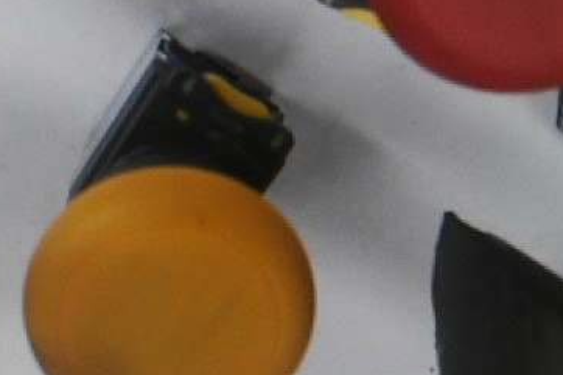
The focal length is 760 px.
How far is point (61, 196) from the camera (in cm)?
17.6
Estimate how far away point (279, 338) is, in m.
0.100
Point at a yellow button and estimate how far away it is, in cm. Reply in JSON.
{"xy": [171, 297], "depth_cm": 9.7}
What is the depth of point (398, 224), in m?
0.180
